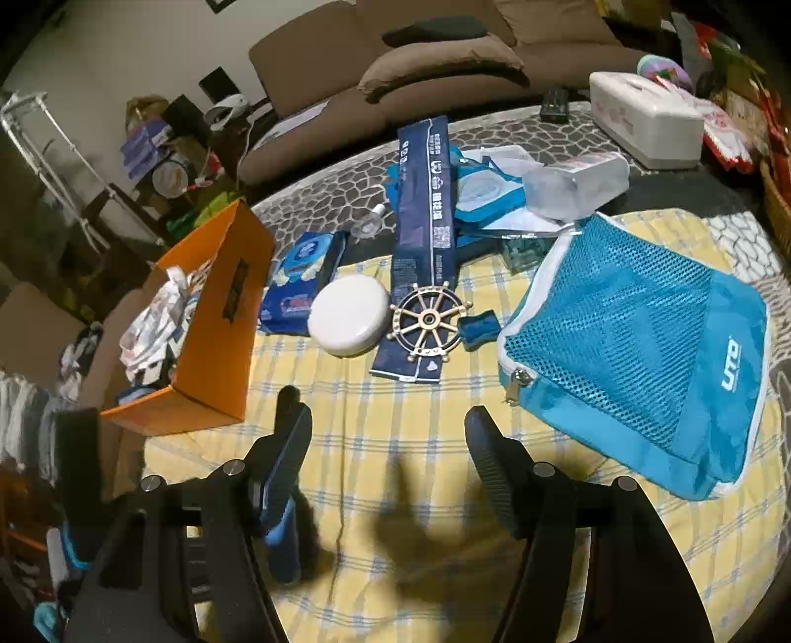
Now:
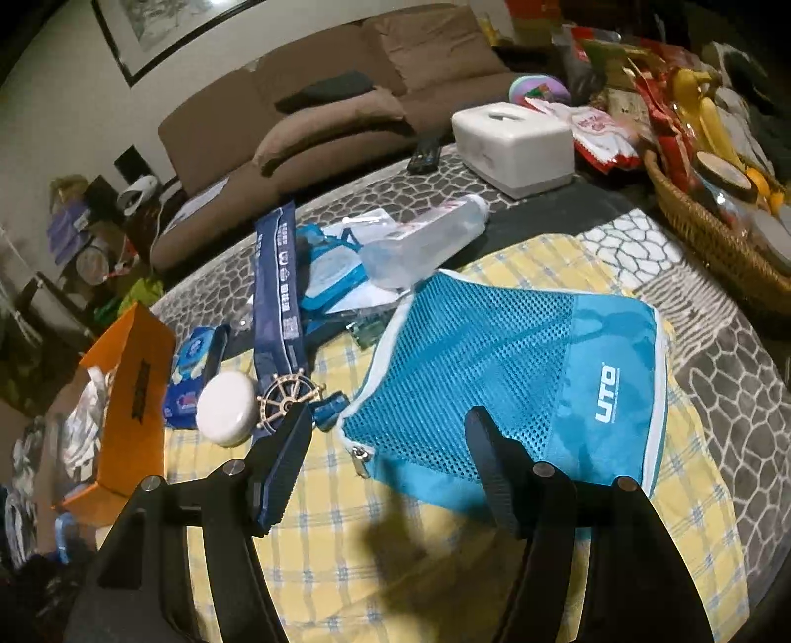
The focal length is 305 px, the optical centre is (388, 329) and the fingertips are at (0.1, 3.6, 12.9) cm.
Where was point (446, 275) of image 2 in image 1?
[603, 219]
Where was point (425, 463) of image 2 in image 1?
[582, 397]
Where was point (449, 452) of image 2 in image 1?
[604, 389]
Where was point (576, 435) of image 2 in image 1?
[708, 395]
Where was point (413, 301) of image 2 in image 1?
[575, 235]
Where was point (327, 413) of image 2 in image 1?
[476, 331]
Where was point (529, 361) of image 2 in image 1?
[673, 318]
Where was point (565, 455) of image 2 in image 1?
[701, 410]
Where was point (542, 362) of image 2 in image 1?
[684, 322]
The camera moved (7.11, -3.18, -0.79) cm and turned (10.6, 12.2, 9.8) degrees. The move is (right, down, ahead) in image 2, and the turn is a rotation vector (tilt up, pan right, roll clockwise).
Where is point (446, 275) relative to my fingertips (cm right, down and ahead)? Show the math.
Same point in image 1: (603, 219)
Lens distortion: too large to triangulate
Estimated depth: about 25.7 cm
Right of the camera = (x - centre x) * depth / focal length = (446 - 388) * 25.7 / 305 = 4.9 cm
Down from the camera = (y - centre y) * depth / focal length = (275 - 329) * 25.7 / 305 = -4.6 cm
From the fingertips = (right, down, depth) - fingertips = (4.9, -4.6, 25.7) - (0.1, 3.6, 12.9) = (4.8, -8.2, 12.8) cm
Between the fingers? no
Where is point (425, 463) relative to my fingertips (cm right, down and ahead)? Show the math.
Same point in image 1: (582, 397)
Lens distortion: too large to triangulate
Estimated depth: about 18.2 cm
Right of the camera: about 2.4 cm
Down from the camera: about 8.7 cm
From the fingertips = (right, down, depth) - fingertips = (2.4, 8.7, 18.2) - (0.1, 3.6, 12.9) = (2.3, 5.1, 5.3) cm
Between the fingers? no
